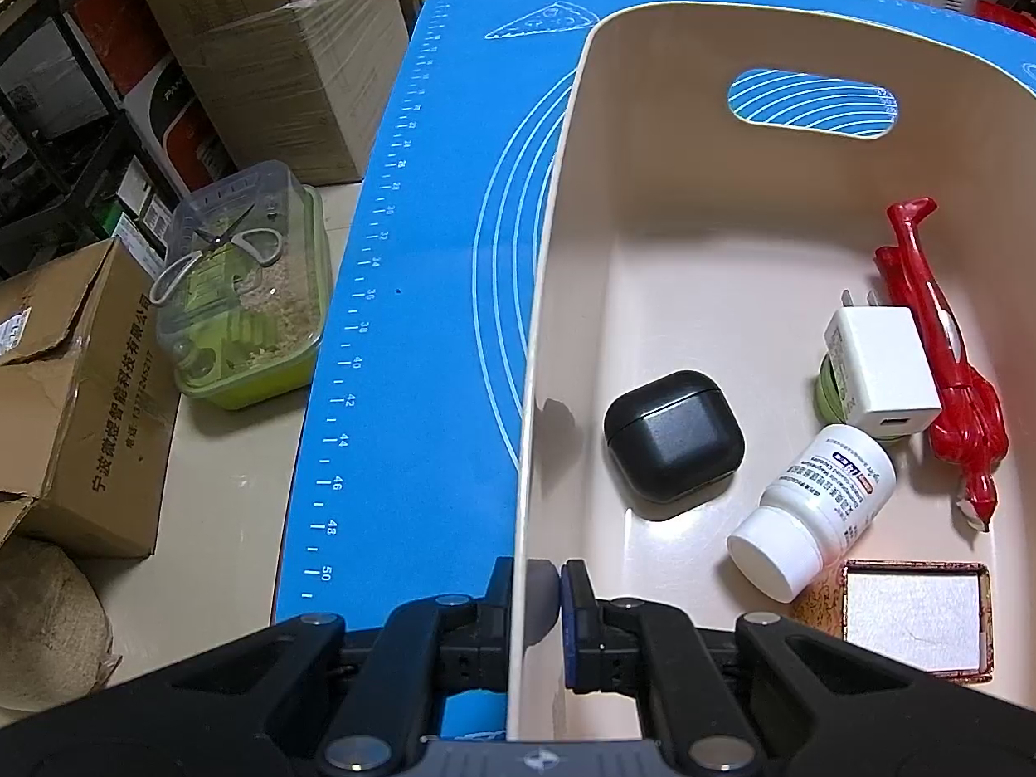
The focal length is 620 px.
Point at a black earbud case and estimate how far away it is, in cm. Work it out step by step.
Location: (673, 436)
Opposite edges: (619, 470), (732, 413)
Size in the image = √((732 − 619)² + (470 − 413)²) = 127 px
Actual size ≈ 4.8 cm
Depth = focal length × actual size ÷ size in the image = 620 × 4.8 ÷ 127 = 23.4 cm
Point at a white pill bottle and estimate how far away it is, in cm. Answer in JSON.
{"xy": [812, 512], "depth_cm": 19.4}
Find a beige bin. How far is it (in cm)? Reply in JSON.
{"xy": [542, 349], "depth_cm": 14.0}
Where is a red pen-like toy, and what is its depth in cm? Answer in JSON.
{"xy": [949, 349], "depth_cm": 22.2}
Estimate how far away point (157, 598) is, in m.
0.702
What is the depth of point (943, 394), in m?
0.217
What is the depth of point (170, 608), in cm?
69.5
